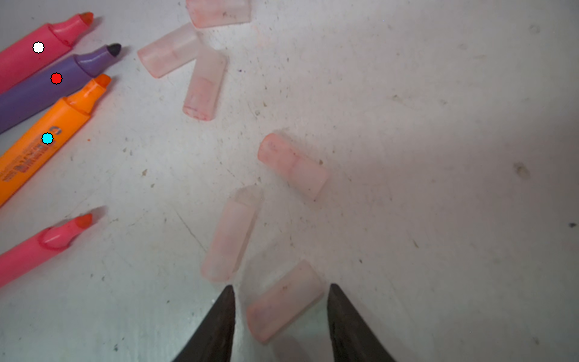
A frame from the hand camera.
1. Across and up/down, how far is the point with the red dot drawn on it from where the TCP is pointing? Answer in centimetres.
13.6 to the left and 8.4 up
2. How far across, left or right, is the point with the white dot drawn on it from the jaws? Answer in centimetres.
15.5 to the left
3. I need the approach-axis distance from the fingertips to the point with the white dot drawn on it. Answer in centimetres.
9.6
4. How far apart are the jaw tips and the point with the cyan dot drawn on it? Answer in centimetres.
15.8
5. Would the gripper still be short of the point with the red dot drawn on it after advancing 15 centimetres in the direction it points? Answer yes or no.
no
